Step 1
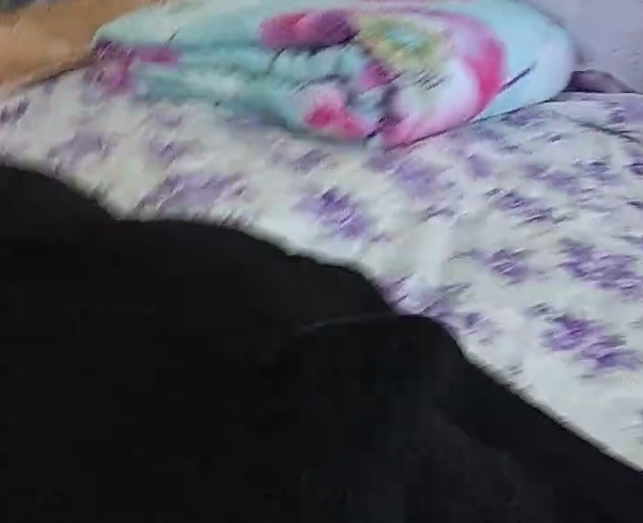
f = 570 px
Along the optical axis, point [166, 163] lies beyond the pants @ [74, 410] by 9.2 inches.
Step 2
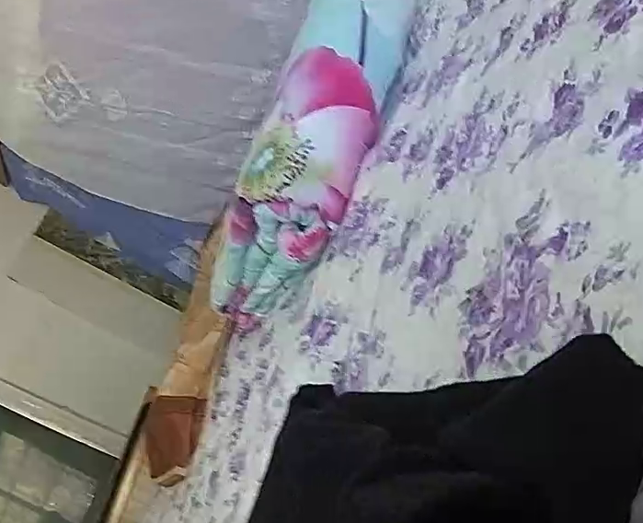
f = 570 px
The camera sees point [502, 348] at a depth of 7.7 inches.
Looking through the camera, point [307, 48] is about 24.1 inches away.
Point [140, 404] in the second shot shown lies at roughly 75.2 inches from the camera.
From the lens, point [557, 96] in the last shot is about 9.6 inches away.
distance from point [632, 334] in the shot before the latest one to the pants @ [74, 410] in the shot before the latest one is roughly 10.8 inches
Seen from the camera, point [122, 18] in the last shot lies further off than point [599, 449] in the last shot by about 31.7 inches.
